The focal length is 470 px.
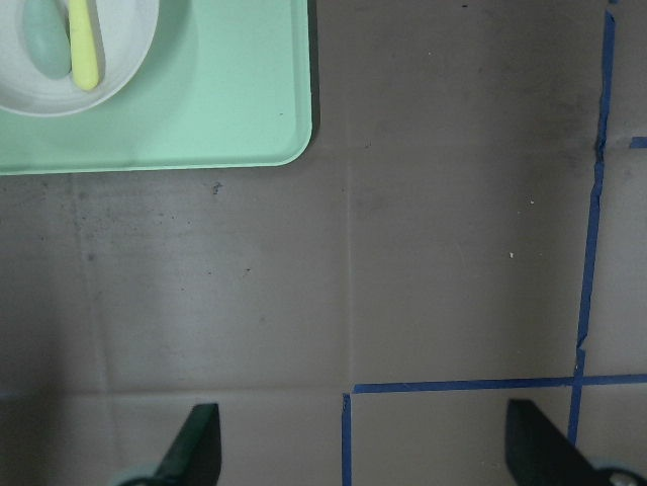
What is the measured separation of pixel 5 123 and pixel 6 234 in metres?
0.101

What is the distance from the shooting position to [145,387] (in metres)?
0.468

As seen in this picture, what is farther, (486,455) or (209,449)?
(486,455)

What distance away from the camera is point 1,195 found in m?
0.425

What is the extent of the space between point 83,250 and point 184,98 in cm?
17.0

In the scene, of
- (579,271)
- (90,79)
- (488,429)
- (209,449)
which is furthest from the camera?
(488,429)

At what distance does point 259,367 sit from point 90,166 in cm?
24.4

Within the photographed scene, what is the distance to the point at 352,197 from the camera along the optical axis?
431mm

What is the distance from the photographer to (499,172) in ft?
1.405

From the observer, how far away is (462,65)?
0.408 metres

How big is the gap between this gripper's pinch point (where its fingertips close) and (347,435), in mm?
354

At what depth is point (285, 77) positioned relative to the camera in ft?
1.333

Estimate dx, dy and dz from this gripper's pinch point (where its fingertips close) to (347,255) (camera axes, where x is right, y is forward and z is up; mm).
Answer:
(9, 282, 47)

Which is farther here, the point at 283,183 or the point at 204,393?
the point at 204,393

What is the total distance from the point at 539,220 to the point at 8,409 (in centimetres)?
55.4

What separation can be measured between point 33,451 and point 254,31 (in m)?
0.469

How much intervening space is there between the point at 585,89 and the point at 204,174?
13.67 inches

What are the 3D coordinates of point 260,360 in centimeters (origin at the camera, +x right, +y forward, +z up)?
(-6.4, 46.5, -11.5)

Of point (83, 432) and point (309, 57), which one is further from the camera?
point (83, 432)

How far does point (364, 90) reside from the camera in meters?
0.411

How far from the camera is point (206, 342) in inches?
18.09

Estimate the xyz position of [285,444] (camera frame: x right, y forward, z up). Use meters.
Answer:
(-0.041, 0.486, -0.207)

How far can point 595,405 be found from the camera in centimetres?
48.2

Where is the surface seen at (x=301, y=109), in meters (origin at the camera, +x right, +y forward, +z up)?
(-0.020, 0.412, 0.118)

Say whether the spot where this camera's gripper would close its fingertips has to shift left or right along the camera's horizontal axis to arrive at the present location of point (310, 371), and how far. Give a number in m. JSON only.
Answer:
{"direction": "left", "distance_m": 0.026}

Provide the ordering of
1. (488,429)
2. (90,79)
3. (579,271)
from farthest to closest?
(488,429) → (579,271) → (90,79)

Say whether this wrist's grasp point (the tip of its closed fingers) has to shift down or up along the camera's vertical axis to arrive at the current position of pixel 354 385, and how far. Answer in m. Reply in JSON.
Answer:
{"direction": "down", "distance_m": 0.084}
